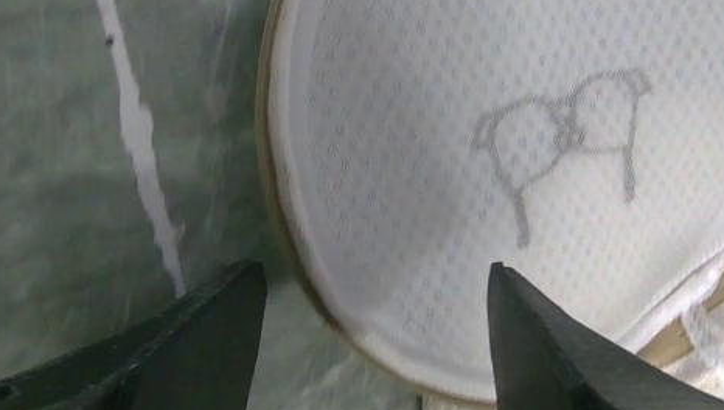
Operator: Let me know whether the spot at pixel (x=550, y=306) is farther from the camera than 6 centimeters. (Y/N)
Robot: Y
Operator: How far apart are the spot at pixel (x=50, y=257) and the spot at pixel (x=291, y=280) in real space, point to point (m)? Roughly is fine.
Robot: roughly 0.05 meters
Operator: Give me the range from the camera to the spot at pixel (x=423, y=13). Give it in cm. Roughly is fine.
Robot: Estimated at 15 centimeters.
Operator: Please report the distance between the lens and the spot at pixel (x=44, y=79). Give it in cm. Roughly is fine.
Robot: The spot at pixel (x=44, y=79) sits about 12 centimeters away.
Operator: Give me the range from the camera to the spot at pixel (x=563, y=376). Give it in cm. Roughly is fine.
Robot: Roughly 8 centimeters from the viewpoint.
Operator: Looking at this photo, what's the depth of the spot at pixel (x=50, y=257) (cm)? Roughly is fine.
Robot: The spot at pixel (x=50, y=257) sits about 13 centimeters away.
